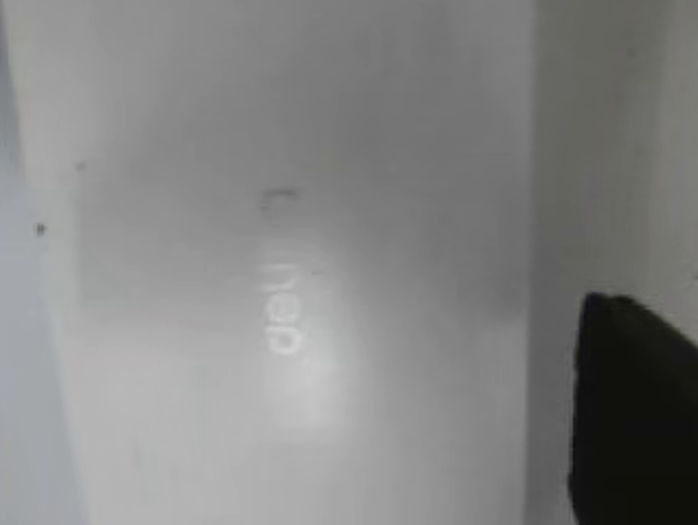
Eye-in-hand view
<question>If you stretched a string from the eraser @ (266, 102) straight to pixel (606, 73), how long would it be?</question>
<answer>6.8 centimetres</answer>
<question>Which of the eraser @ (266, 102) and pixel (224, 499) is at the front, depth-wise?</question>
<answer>the eraser @ (266, 102)</answer>
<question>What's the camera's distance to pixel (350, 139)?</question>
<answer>13.2 centimetres</answer>
